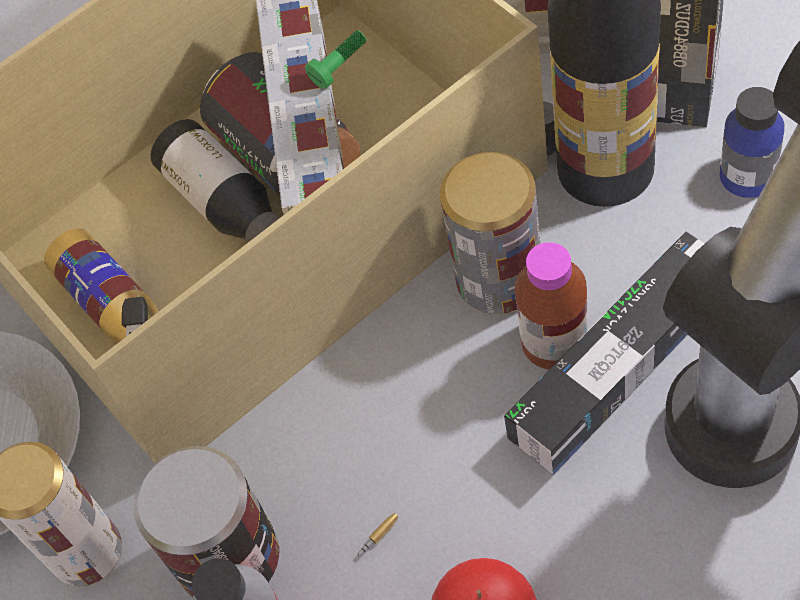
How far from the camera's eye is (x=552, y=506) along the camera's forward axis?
984mm

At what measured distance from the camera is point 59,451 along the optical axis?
103.7 cm

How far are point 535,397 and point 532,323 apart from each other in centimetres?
5.1

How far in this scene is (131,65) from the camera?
3.659 ft

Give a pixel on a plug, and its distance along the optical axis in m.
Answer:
(379, 532), 0.983 m

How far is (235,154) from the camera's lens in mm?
1172

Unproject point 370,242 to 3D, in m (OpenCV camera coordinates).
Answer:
(-0.021, -0.041, 1.015)

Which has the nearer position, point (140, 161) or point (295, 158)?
point (295, 158)

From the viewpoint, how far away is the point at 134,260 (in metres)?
1.131

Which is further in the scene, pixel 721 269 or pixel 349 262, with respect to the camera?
pixel 349 262

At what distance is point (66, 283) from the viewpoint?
3.575ft

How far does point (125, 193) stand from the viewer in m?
1.166

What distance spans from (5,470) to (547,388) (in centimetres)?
36.5

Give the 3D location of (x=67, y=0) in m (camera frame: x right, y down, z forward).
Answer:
(-0.301, -0.271, 1.290)

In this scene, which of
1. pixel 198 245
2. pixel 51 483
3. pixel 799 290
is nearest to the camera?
pixel 799 290

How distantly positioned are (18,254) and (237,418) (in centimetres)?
24.8

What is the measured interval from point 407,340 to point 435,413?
0.214ft

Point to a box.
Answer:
(298, 99)

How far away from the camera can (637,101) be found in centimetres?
100.0
